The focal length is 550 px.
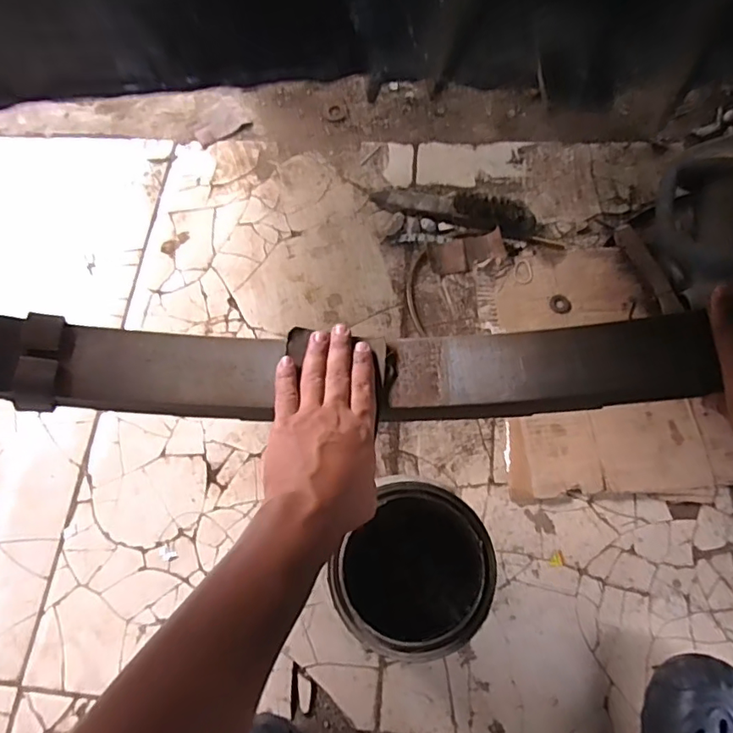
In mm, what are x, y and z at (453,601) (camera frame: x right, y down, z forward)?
(93, 253, 588)

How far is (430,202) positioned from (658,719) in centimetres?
67.5

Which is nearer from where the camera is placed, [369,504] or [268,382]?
[369,504]

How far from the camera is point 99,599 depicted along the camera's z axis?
2.149ft

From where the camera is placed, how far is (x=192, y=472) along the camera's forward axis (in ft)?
2.327

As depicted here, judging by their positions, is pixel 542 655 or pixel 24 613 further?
pixel 24 613

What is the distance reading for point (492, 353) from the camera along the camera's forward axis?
46.0cm

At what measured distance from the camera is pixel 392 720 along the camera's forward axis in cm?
57.6

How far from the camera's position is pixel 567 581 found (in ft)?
2.033

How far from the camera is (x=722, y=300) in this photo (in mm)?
415

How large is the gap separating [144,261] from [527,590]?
0.705 m

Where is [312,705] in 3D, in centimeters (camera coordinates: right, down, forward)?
(-5.8, 36.7, 59.2)

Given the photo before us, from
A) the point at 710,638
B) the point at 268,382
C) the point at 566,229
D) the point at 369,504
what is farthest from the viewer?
the point at 566,229

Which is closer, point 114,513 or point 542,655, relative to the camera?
point 542,655

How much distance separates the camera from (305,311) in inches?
30.76

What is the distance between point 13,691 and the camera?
2.028 feet

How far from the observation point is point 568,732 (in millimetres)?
560

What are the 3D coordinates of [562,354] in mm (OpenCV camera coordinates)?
(161, -10, 450)

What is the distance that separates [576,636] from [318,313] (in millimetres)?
508

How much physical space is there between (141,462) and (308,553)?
0.465 metres

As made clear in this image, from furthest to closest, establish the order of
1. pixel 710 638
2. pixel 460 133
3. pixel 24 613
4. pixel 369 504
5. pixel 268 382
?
pixel 460 133 → pixel 24 613 → pixel 710 638 → pixel 268 382 → pixel 369 504

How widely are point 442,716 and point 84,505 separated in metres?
0.495

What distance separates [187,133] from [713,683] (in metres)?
1.023
